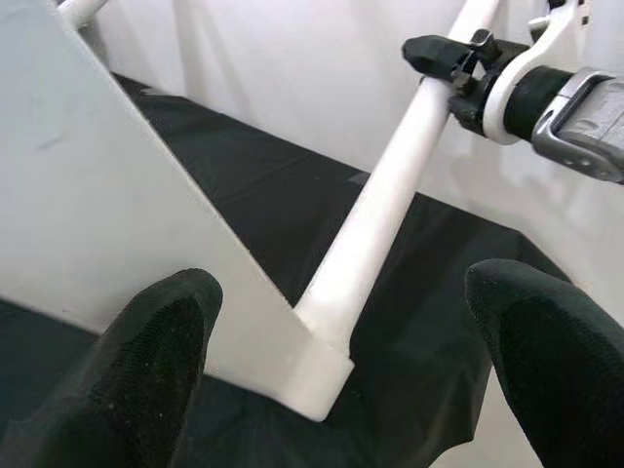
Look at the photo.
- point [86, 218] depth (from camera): 8 cm.
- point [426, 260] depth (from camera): 39 cm.
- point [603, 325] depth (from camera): 7 cm.
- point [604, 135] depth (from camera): 22 cm.
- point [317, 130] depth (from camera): 59 cm.
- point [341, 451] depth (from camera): 25 cm.
